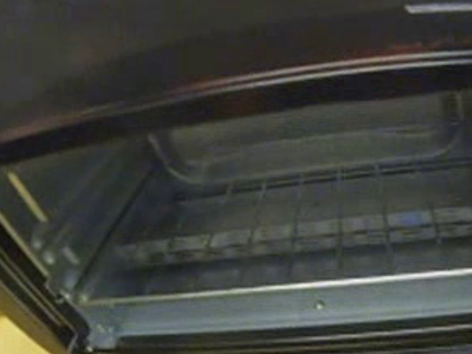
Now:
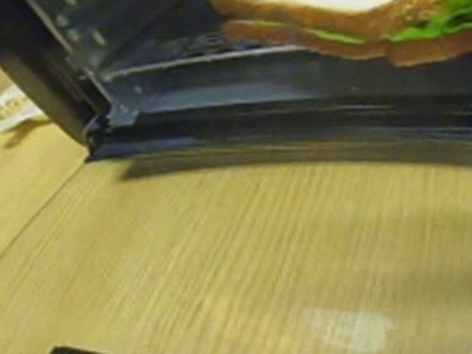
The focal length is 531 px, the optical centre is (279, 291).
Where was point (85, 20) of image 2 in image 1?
[56, 237]
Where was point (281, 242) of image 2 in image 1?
out of view
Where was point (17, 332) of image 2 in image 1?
out of view
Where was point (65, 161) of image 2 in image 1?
out of view
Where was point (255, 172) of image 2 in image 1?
out of view
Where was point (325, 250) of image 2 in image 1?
out of view
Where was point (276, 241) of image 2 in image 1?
out of view
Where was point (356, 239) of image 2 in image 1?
out of view
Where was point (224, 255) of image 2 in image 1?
out of view
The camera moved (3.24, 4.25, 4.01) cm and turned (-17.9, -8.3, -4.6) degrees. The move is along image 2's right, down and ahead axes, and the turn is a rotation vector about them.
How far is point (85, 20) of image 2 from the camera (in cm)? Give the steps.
Match in image 1: (56, 237)
Lens distortion: too large to triangulate
Depth ~ 26.1 cm
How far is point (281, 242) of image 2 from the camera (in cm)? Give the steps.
Match in image 1: out of view, so can't triangulate
Depth ~ 24.2 cm
